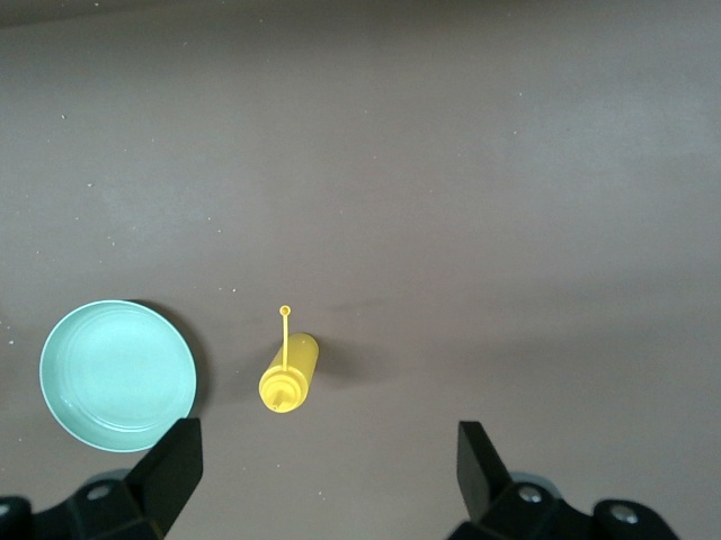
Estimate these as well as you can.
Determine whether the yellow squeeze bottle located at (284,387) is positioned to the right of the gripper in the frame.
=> No
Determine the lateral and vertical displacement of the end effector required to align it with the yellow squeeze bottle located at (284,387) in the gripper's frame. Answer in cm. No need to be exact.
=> Left: 6 cm and down: 8 cm
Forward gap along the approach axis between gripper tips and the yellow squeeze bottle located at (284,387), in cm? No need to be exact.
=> Approximately 24 cm
